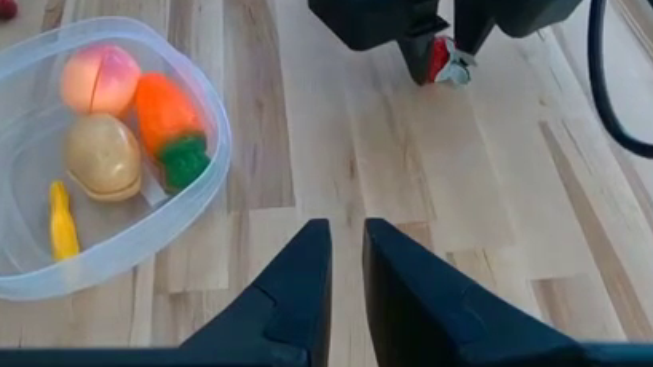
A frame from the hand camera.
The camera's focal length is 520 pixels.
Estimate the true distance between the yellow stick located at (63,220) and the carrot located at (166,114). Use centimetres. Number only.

9.0

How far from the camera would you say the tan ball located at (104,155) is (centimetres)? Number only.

29.6

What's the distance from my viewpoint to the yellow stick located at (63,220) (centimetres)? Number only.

30.6

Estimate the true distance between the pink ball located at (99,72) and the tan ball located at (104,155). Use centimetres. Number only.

5.7

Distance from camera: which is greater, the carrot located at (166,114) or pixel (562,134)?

pixel (562,134)

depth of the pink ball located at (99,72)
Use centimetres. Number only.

31.3

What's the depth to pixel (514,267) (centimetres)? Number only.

32.3

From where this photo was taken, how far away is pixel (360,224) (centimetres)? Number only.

33.1

